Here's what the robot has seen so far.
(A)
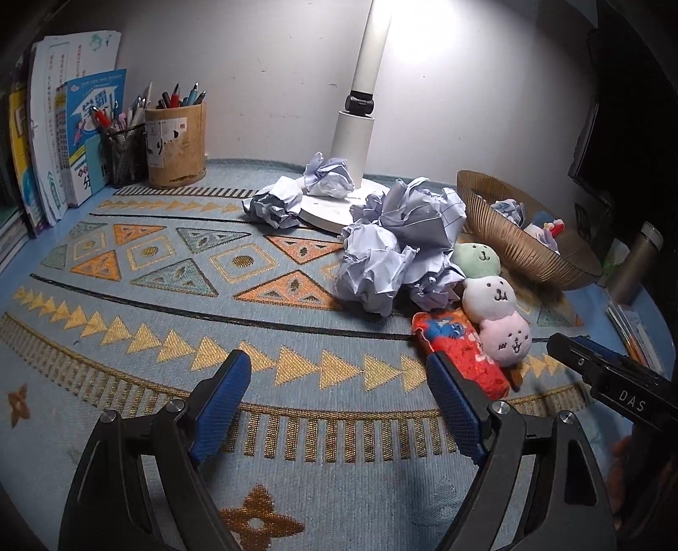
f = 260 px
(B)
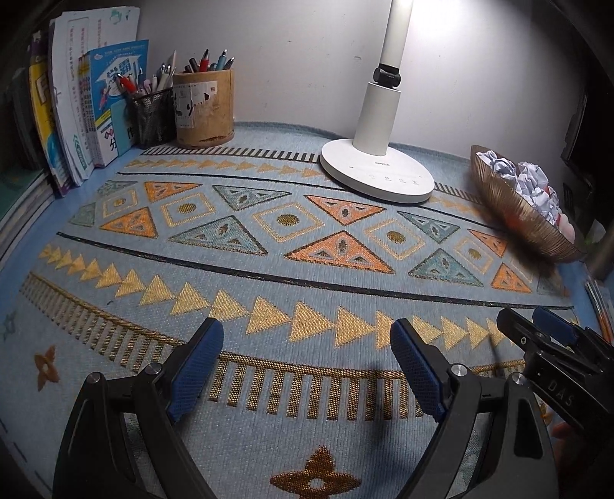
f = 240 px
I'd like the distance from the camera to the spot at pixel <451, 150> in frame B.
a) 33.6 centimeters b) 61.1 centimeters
a
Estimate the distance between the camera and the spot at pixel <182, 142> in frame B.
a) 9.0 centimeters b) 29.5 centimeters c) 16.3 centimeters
b
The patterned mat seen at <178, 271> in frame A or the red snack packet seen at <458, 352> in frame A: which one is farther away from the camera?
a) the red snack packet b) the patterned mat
b
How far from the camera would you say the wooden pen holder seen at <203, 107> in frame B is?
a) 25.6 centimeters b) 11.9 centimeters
a
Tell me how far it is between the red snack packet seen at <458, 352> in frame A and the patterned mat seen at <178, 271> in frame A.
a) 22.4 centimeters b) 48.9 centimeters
a
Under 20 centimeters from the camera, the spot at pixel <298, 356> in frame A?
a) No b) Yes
b
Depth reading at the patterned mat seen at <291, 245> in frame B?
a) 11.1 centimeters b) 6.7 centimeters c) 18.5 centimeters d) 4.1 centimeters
c
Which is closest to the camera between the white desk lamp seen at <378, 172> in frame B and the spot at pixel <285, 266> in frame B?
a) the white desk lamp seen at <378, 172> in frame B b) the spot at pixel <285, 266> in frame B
b
